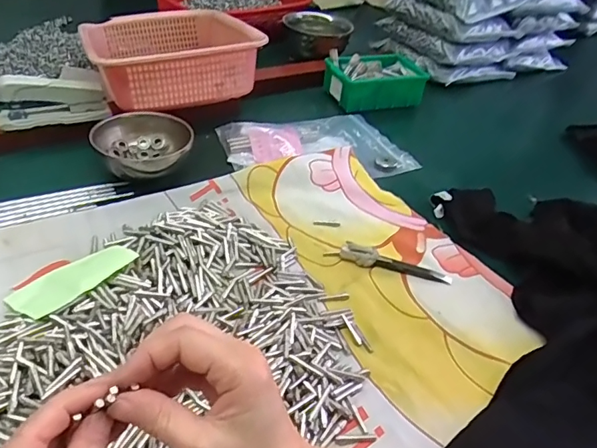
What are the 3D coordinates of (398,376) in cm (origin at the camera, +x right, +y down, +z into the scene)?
(7.7, 11.8, 38.4)

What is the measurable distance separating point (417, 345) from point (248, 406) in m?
0.214

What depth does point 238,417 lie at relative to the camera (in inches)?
9.37

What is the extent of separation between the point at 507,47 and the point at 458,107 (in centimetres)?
16.3

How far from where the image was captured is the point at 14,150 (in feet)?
1.886

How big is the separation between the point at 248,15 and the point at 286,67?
0.395ft

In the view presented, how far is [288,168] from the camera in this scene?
1.901 feet

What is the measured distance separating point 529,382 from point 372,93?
48.7cm

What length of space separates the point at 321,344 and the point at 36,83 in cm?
43.5

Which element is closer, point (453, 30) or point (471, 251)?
point (471, 251)

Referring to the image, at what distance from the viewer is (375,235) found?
524 mm

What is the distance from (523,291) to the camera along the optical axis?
0.451 m

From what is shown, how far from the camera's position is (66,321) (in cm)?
37.1

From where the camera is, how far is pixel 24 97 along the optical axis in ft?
1.826

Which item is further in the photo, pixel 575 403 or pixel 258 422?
pixel 575 403

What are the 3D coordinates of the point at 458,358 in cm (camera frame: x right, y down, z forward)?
(13.0, 10.9, 40.4)

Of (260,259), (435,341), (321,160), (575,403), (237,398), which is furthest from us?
(321,160)

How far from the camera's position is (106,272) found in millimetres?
414

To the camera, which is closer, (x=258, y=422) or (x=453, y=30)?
(x=258, y=422)

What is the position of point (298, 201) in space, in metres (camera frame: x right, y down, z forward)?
(0.000, -0.025, 0.556)

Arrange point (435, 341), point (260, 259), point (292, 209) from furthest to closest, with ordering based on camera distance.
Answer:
point (292, 209), point (260, 259), point (435, 341)

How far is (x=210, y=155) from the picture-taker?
628mm

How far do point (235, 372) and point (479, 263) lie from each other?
1.102ft
